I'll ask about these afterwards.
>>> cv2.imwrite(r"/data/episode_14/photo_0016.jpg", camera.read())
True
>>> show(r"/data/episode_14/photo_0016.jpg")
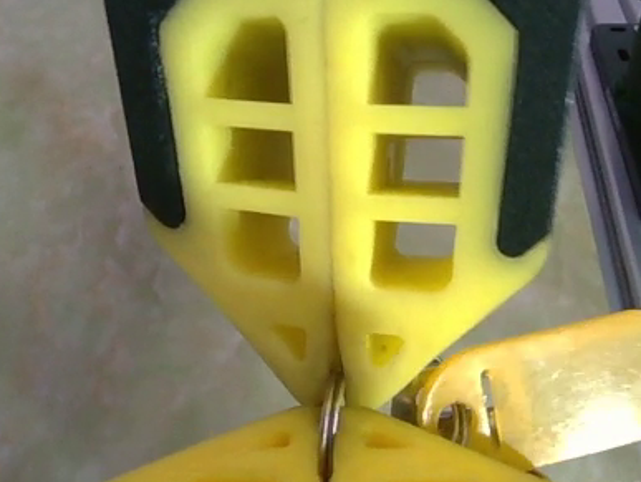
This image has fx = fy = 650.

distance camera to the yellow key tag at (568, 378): 0.11 m
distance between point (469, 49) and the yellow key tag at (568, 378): 0.06 m
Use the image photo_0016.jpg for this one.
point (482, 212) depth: 0.07 m
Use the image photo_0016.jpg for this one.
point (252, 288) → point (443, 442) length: 0.03 m
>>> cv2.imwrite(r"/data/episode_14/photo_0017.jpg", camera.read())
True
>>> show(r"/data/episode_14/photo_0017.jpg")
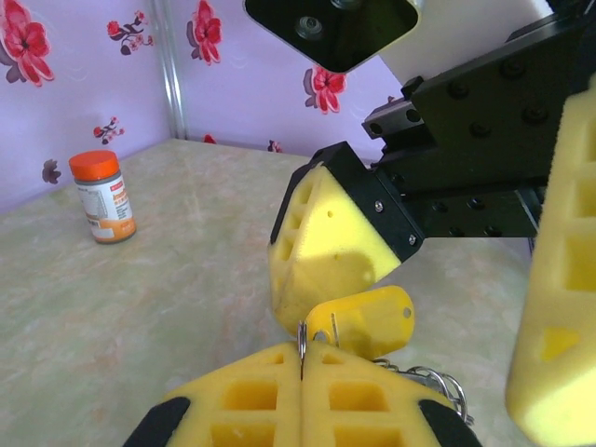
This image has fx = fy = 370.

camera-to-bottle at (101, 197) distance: 0.43 m
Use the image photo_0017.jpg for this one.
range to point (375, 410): 0.07 m
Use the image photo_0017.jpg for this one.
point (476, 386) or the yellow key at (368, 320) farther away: point (476, 386)
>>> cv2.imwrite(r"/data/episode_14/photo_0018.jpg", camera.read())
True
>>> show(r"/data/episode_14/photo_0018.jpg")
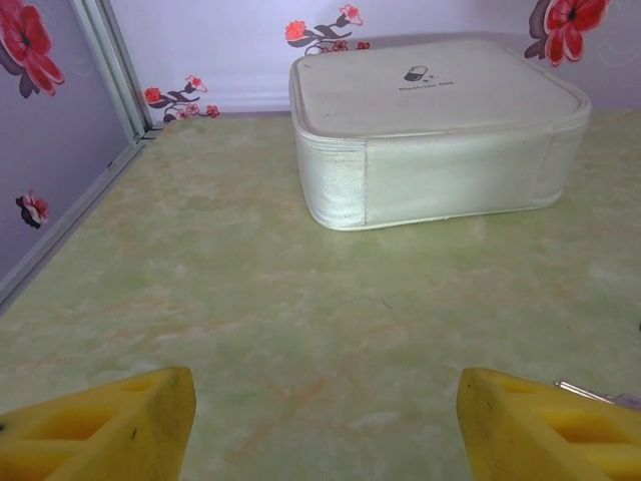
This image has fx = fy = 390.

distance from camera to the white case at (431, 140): 0.31 m
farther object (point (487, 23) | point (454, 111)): point (487, 23)
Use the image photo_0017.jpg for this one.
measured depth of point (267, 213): 0.53 m
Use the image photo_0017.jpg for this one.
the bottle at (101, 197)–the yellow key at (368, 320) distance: 0.42 m
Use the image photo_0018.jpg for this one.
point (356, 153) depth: 0.31 m
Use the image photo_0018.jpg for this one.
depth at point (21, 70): 0.43 m
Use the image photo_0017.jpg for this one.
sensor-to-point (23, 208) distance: 0.56 m
